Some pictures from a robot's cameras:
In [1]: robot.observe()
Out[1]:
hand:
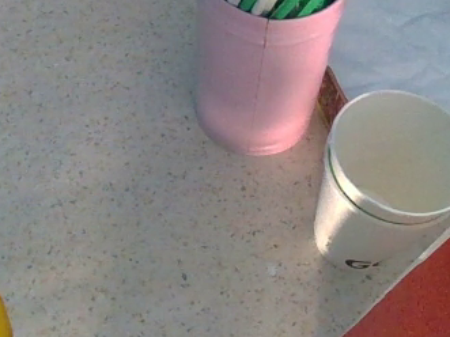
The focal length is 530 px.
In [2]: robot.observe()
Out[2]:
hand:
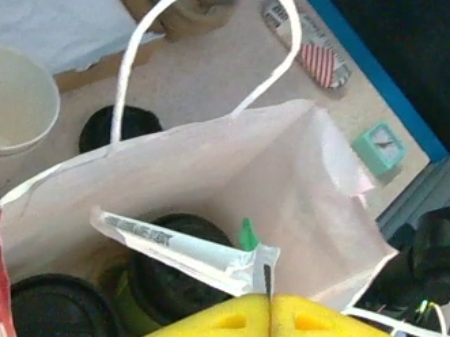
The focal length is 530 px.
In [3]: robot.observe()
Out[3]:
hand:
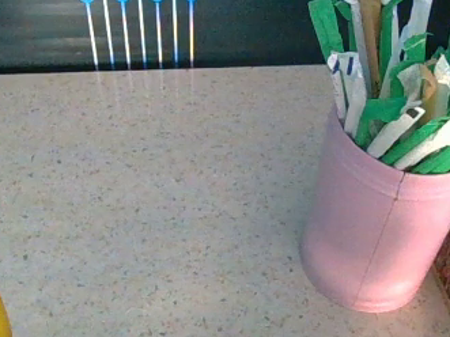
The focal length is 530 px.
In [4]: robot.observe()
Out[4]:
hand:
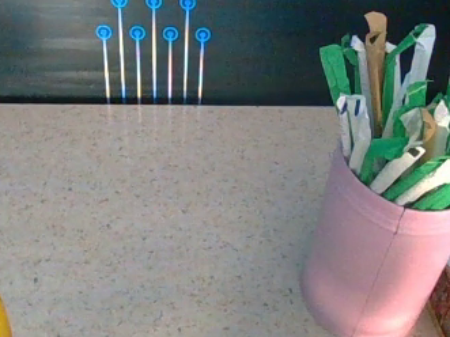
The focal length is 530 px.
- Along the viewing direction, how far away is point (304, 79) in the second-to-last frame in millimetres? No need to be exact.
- 609 mm
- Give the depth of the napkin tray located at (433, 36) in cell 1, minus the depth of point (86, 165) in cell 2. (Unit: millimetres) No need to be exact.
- 229 mm
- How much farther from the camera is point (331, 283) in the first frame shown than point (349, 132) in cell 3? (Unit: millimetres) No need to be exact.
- 80 mm
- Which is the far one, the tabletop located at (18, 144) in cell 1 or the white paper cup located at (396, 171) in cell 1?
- the tabletop
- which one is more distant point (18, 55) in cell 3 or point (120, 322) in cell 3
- point (18, 55) in cell 3
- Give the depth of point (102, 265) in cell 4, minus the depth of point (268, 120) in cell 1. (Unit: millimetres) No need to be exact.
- 61 mm
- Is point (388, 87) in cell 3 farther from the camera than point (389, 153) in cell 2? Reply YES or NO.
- NO
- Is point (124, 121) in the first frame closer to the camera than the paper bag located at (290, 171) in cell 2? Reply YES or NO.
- NO
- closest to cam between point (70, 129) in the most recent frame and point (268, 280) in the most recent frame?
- point (268, 280) in the most recent frame
